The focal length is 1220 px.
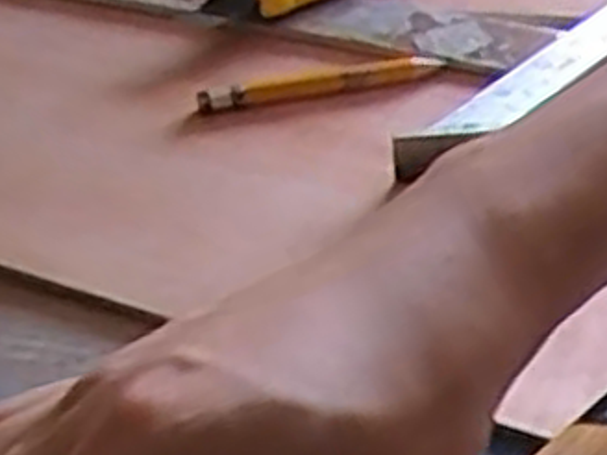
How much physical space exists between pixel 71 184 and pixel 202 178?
0.050 metres

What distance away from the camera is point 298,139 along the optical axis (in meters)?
0.478

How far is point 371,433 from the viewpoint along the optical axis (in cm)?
22.7

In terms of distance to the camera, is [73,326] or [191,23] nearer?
[73,326]

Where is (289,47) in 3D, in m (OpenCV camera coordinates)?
(-0.006, -0.077, 0.518)

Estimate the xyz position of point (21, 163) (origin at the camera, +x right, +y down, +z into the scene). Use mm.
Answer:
(-109, -25, 484)

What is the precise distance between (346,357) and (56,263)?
0.225 meters

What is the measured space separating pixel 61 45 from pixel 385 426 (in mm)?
355

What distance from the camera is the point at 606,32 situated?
0.504m

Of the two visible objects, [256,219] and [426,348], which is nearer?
[426,348]

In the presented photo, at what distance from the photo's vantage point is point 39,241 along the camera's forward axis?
44.4 cm

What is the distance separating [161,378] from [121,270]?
210 mm

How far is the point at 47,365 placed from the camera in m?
0.404

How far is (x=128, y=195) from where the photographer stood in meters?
0.464

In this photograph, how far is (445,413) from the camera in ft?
0.781

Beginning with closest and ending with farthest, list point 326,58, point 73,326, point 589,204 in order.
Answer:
point 589,204
point 73,326
point 326,58

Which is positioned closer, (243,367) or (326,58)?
(243,367)

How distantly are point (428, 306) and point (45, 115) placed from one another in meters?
0.300

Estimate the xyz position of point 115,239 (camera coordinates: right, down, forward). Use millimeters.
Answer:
(-67, 4, 445)

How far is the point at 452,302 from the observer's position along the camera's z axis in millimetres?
244

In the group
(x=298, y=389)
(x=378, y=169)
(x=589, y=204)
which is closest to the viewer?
(x=298, y=389)

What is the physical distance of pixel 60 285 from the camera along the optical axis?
1.413ft

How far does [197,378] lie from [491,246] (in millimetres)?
69
